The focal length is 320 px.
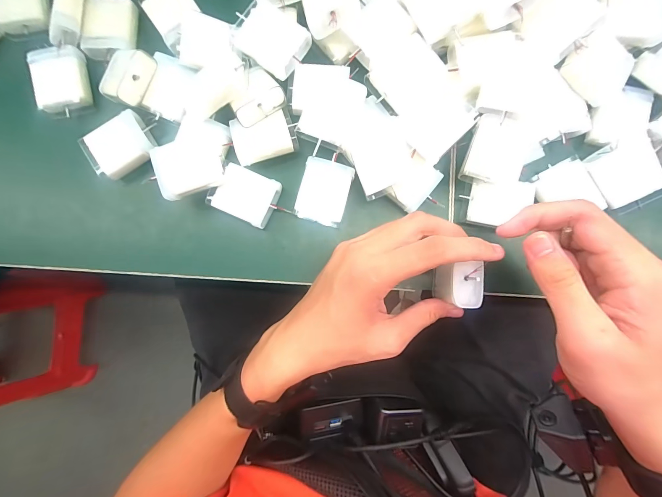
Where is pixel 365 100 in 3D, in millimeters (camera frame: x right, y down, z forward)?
(28, -123, 264)

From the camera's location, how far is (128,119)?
26.5 centimetres

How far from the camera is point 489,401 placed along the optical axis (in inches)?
15.17

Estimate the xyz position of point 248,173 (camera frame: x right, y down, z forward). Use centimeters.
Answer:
(-6.8, -6.2, 26.5)

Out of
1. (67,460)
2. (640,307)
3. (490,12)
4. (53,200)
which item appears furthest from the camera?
(67,460)

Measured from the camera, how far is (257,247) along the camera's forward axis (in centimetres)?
27.8

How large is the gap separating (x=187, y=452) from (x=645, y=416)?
0.324 metres

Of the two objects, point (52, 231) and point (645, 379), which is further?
point (52, 231)

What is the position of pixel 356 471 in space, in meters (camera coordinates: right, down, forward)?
(0.025, 0.217, 0.309)

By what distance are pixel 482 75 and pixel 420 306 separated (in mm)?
184

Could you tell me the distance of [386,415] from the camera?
1.091ft

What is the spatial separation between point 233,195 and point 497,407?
0.384m

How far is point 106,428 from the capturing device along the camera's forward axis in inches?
42.09

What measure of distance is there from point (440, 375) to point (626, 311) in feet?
0.926

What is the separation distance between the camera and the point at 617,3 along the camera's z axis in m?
0.247

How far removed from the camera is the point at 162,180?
0.248 meters

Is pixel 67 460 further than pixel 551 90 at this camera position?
Yes

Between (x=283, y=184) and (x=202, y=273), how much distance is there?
10.5 cm

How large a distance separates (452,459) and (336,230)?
0.925 feet

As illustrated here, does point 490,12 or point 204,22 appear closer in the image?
point 490,12

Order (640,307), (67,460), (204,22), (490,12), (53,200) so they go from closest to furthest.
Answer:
(640,307), (490,12), (204,22), (53,200), (67,460)

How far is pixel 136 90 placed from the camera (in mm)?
254

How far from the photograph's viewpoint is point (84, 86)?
27.5cm
